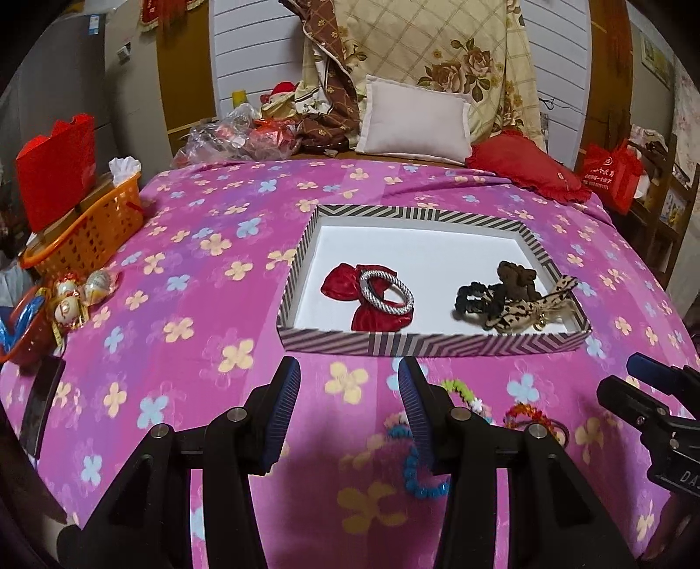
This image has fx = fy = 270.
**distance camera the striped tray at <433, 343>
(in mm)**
Estimated at 211 millimeters.

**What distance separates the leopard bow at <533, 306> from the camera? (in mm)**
The leopard bow at <533, 306> sits about 242 millimeters away.

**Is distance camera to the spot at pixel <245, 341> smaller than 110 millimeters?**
no

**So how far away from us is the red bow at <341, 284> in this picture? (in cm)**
About 28.1 centimeters.

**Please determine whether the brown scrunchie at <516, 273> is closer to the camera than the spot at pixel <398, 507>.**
no

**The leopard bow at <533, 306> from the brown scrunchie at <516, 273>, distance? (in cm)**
roughly 5.5 centimeters

